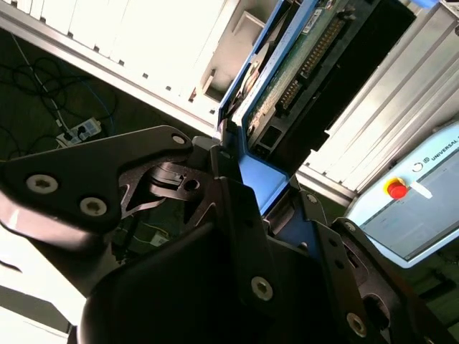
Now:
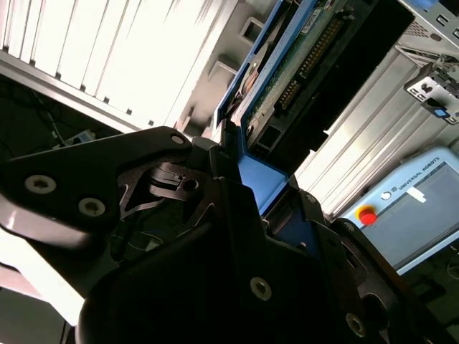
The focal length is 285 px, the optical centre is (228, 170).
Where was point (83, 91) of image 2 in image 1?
[97, 51]
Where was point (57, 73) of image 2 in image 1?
[69, 32]
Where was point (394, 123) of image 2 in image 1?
[428, 88]
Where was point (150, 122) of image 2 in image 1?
[168, 88]
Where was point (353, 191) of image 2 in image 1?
[379, 165]
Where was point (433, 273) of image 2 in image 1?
[442, 267]
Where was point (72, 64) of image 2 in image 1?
[85, 22]
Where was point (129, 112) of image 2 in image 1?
[145, 76]
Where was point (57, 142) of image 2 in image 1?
[62, 131]
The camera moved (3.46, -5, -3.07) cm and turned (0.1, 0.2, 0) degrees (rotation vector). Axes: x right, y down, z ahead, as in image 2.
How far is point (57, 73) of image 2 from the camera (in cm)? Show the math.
Same point in image 1: (69, 32)
Lens distortion: small
With the camera's turn undone = (69, 32) rotated by (-0.1, -0.2, 0) degrees = (68, 32)
Disparity in y = 32 - 73 = -41 px
Pixels from centre = 32 - 170 = -138 px
Depth = (focal length * move down - pixels from centre * move ahead) / disparity = (285 * (-5) - (-138) * (-3.07)) / (-41) = (-1425 - 423.66) / (-41) = -1848.66 / (-41) = 45.1 cm
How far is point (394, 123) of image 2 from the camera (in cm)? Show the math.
Same point in image 1: (428, 88)
Lens distortion: small
With the camera's turn undone = (428, 88) rotated by (-0.1, -0.2, 0) degrees = (426, 89)
Disparity in y = 89 - 123 = -34 px
Pixels from centre = 89 - 170 = -81 px
Depth = (focal length * move down - pixels from centre * move ahead) / disparity = (285 * (-5) - (-81) * (-3.07)) / (-34) = (-1425 - 248.67) / (-34) = -1673.67 / (-34) = 49.2 cm
